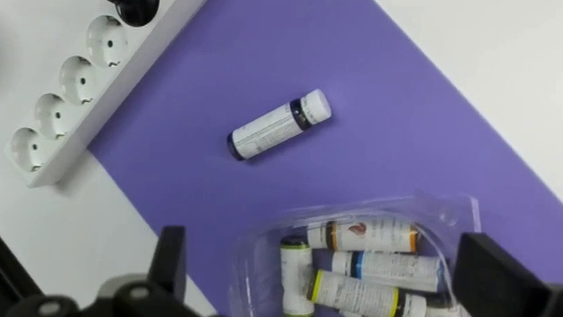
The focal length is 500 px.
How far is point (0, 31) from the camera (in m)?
0.49
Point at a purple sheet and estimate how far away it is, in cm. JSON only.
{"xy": [292, 34], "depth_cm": 37.3}
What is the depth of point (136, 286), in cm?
11.7
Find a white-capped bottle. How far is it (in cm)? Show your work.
Location: (389, 269)
Opposite edges: (332, 264), (442, 276)
Apparent span = sqrt((442 - 332)^2 + (276 - 264)^2) = 111 px
Real span ≈ 7.5 cm
Distance = focal length * real span / apparent span = 500 * 7.5 / 111 = 33.8 cm
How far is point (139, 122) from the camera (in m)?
0.44
